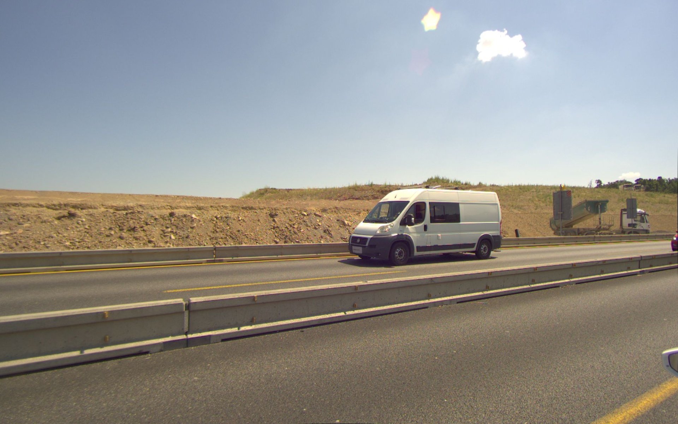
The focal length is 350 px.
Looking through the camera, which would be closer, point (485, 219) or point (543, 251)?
point (485, 219)

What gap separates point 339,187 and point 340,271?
5429 centimetres

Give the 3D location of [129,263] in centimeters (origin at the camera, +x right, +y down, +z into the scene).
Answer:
(-589, 129, 967)

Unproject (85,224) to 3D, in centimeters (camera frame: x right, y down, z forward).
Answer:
(-1050, 41, 1429)

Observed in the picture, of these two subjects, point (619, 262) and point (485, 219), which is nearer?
point (619, 262)

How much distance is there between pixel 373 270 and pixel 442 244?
149 inches

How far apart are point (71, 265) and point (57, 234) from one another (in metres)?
5.93

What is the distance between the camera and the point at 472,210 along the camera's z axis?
12.6m

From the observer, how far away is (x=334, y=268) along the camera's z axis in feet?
31.3

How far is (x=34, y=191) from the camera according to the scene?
31.3 meters

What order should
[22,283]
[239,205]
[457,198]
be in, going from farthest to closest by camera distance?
[239,205], [457,198], [22,283]

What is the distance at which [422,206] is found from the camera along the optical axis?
11.5m

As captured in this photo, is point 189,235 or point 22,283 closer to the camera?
point 22,283

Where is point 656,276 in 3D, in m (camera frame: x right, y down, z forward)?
(7.95, 1.51, 8.78)

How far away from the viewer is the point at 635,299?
6319 mm

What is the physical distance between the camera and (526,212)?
66047 mm

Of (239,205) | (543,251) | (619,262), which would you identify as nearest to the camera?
(619,262)

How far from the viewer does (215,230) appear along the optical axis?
1560 cm

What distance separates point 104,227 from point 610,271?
1766 cm

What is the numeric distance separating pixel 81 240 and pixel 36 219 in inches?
78.0

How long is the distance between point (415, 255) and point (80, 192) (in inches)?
1390

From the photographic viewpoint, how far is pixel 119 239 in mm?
13859

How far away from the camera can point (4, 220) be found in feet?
42.8
